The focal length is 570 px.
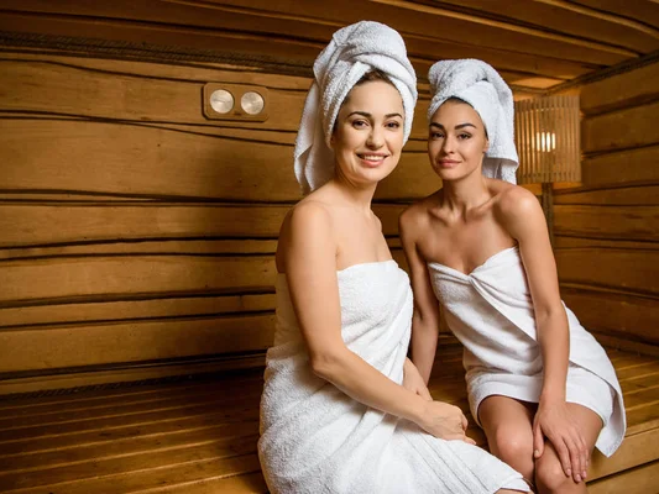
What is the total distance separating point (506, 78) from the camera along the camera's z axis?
3226 mm

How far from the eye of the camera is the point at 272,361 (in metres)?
1.59

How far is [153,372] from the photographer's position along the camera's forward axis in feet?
8.53

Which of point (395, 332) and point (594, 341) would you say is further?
point (594, 341)

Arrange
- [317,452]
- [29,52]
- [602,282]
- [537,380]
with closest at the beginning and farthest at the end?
[317,452] → [537,380] → [29,52] → [602,282]

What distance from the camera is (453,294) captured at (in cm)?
203

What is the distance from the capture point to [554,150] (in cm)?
307

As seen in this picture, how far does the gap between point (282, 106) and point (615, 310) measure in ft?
6.83

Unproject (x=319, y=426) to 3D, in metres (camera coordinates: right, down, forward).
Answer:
(-0.03, 0.46, 1.45)

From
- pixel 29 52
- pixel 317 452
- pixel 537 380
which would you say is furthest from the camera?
pixel 29 52

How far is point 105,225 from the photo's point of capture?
97.4 inches

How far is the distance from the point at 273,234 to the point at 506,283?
1215 mm

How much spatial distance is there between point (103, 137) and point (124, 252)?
506 mm

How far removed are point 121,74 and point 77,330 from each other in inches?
44.5

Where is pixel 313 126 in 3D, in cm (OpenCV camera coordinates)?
(-5, -35, 165)

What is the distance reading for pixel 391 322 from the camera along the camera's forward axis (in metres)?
1.56

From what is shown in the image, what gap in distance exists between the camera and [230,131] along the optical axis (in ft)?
8.69

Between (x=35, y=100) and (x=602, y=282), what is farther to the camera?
(x=602, y=282)

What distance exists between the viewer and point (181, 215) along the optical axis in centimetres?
259

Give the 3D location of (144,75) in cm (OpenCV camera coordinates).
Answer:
(-82, -76, 251)

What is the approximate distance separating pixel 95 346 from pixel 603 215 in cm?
269

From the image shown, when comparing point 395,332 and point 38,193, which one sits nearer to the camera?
point 395,332

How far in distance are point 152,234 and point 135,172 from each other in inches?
11.1
